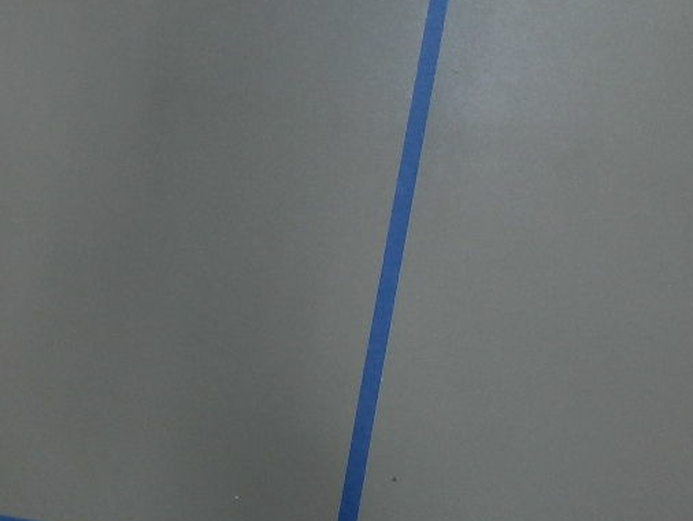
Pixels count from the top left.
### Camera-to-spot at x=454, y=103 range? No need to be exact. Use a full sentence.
The depth at the spot at x=454, y=103 is 0.35 m.

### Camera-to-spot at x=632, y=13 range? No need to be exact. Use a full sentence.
The depth at the spot at x=632, y=13 is 0.35 m.

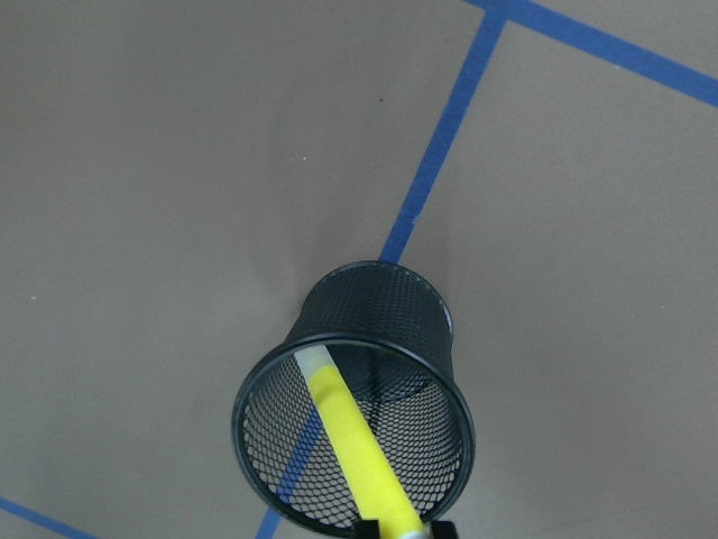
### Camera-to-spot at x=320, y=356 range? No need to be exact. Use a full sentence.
The depth at the spot at x=320, y=356 is 0.23 m.

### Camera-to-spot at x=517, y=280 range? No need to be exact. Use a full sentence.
The depth at the spot at x=517, y=280 is 0.26 m.

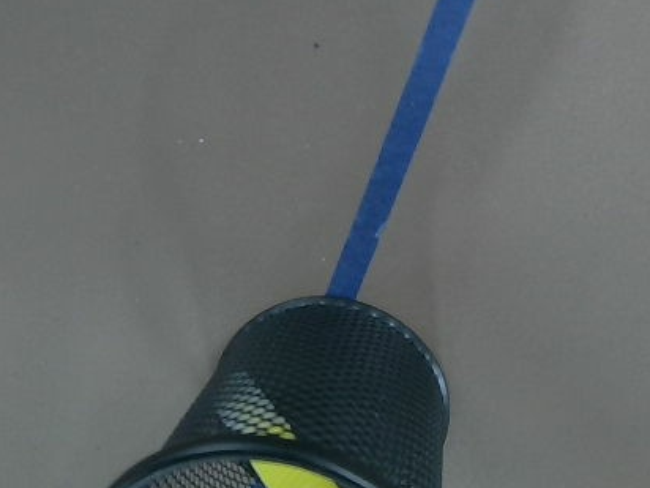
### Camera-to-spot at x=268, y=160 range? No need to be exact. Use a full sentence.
The depth at the spot at x=268, y=160 is 0.23 m.

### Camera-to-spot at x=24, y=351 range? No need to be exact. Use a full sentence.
The depth at the spot at x=24, y=351 is 0.26 m.

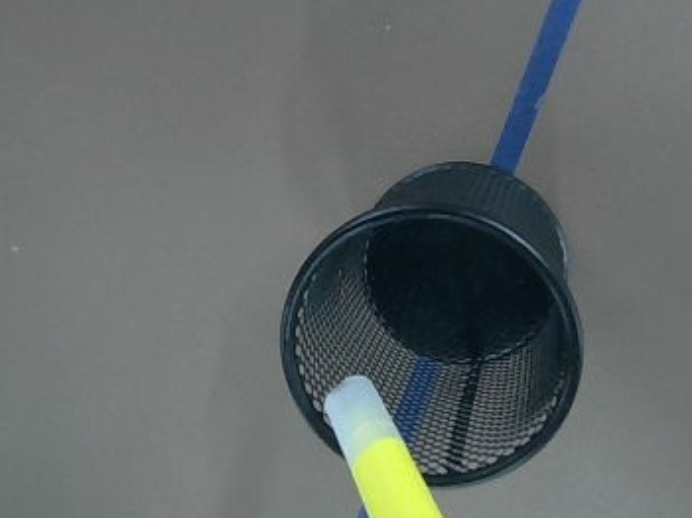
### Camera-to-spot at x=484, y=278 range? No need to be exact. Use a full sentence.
The depth at the spot at x=484, y=278 is 0.35 m.

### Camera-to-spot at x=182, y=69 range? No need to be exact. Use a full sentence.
The depth at the spot at x=182, y=69 is 0.36 m.

